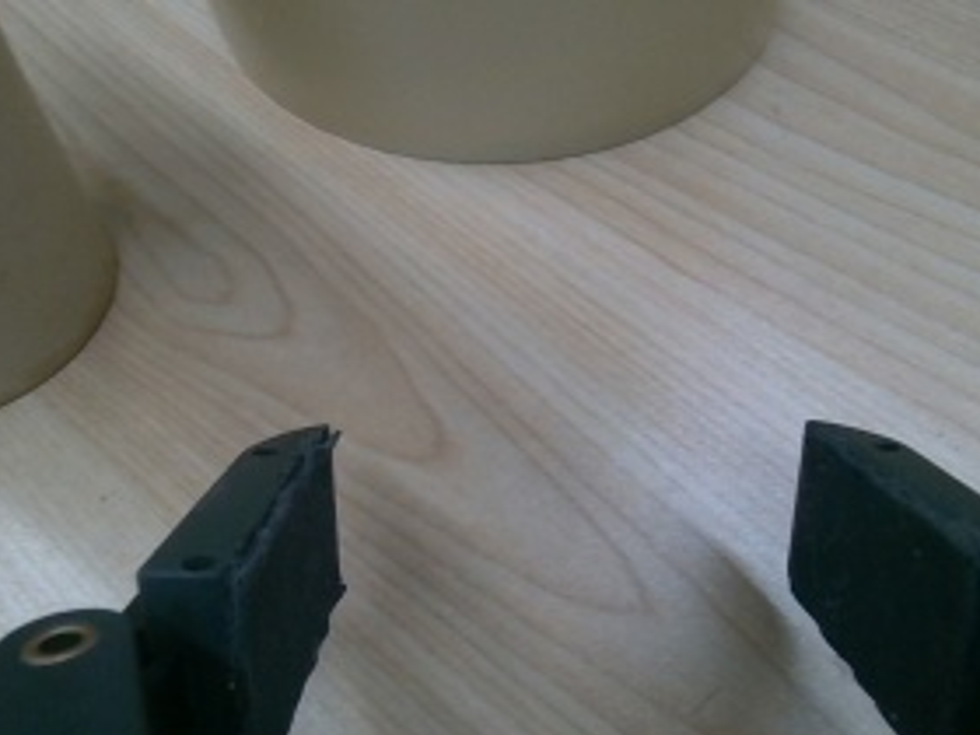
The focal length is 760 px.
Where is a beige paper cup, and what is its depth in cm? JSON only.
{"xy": [453, 78], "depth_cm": 13.3}
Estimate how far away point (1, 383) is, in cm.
12.5
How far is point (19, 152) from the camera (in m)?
0.110
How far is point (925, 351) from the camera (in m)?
0.130
